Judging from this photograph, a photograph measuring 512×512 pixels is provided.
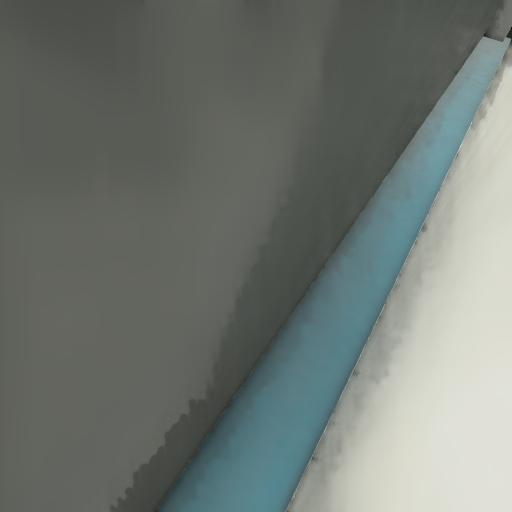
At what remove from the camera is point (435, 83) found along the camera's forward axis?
3.951ft

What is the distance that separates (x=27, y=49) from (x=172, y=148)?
0.249ft

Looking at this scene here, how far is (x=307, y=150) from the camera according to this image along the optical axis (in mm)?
348

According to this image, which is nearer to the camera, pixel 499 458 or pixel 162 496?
pixel 499 458

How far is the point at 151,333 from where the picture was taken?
0.248 m

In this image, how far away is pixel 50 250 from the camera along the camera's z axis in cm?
13.4

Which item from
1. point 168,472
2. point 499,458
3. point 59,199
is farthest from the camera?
point 168,472

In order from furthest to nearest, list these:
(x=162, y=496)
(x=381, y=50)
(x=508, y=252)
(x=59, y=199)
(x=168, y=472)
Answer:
(x=162, y=496) > (x=168, y=472) > (x=381, y=50) > (x=508, y=252) > (x=59, y=199)

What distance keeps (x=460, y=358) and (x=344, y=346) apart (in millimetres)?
625

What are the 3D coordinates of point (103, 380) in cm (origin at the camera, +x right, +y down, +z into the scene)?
(-9.7, 7.9, 22.2)

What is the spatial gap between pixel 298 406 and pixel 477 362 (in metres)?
0.592

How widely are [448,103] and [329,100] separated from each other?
1.928 metres

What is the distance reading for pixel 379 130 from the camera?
0.670 m

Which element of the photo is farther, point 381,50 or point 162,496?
point 162,496

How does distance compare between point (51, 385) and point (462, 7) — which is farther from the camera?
point (462, 7)

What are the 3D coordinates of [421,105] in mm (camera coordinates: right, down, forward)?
(553, -503, 1163)

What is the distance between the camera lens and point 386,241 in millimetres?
1133

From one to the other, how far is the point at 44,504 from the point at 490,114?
137.1 centimetres

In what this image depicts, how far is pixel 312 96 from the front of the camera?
11.32 inches

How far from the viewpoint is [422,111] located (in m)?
1.319

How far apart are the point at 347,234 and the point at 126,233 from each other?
103.2cm

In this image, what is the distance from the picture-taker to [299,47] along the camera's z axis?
226 mm

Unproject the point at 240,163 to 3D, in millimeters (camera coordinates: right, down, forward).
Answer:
(-11, -63, 236)
